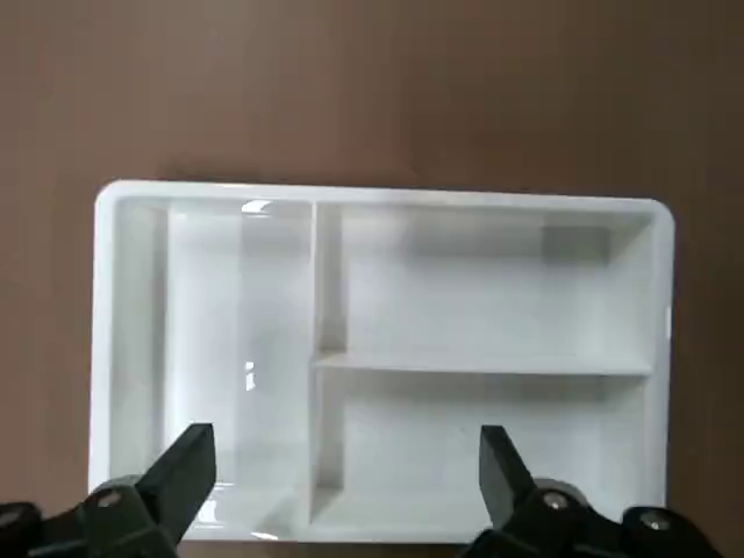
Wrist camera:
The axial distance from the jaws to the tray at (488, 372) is 2.2 in.
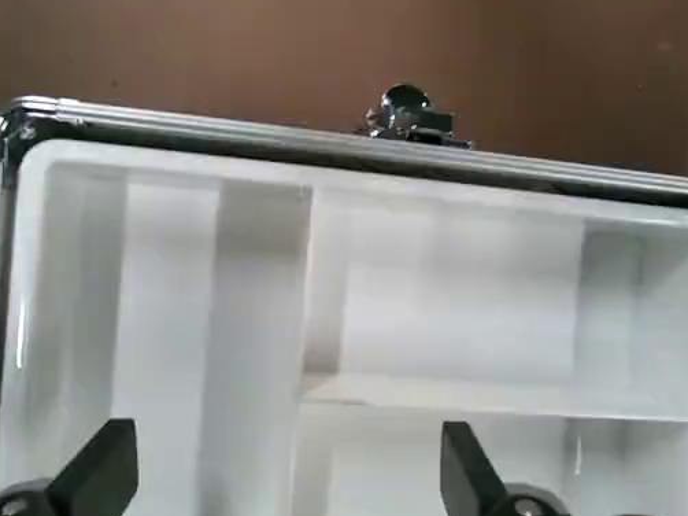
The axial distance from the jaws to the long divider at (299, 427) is 1.4 in.
